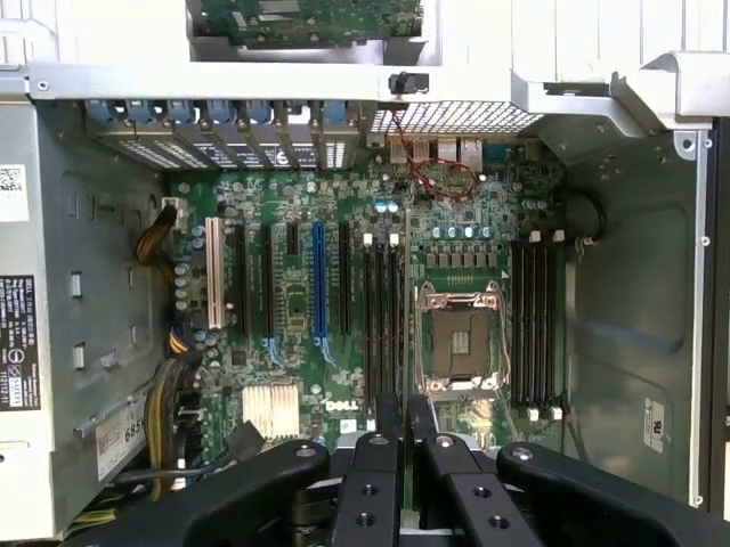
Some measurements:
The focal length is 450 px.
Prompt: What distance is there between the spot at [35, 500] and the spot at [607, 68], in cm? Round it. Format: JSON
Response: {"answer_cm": 51}

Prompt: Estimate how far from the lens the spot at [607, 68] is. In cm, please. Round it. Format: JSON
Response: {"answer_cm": 40}

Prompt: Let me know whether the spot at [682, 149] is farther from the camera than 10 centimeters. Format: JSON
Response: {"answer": true}

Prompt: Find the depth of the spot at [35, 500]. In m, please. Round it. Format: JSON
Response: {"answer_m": 0.22}

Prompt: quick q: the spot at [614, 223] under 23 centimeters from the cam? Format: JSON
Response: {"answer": false}

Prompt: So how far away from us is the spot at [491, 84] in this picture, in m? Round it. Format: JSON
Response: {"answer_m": 0.22}

